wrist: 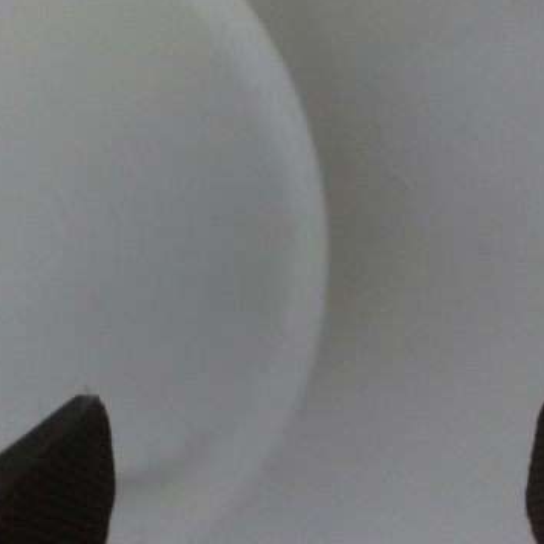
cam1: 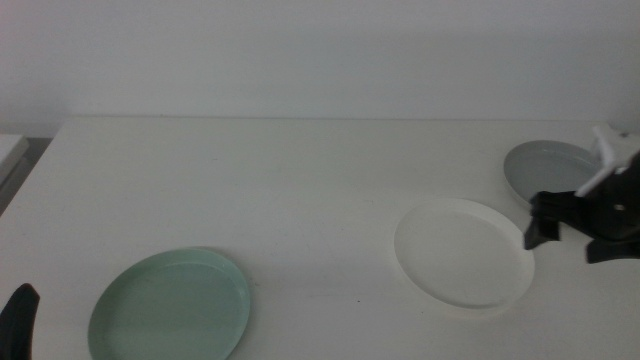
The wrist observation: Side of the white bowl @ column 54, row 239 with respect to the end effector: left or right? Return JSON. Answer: {"answer": "left"}
